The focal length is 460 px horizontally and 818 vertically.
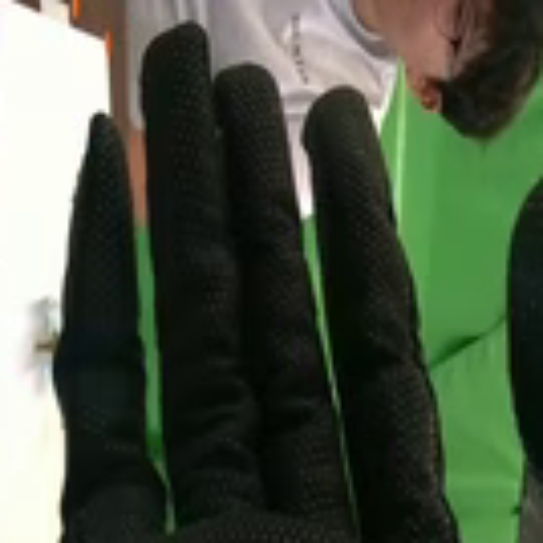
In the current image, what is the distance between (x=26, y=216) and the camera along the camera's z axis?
0.959 ft

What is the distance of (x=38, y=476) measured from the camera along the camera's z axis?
30.4cm

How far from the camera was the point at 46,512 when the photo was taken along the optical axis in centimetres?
31.4

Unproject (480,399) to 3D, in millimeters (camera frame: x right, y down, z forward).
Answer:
(708, 245, 1540)

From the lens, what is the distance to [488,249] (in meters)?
1.517

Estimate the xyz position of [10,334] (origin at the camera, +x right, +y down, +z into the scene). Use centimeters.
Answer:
(-15.8, 2.1, 27.4)

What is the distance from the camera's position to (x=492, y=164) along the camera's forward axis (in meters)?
1.503

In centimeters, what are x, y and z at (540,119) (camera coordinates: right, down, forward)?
(88.0, -27.8, 149.7)

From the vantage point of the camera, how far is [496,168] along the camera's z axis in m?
1.503

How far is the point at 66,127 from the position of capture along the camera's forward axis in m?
0.348

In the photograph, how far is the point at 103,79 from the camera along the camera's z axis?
0.419 m

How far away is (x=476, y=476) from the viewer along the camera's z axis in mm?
1550
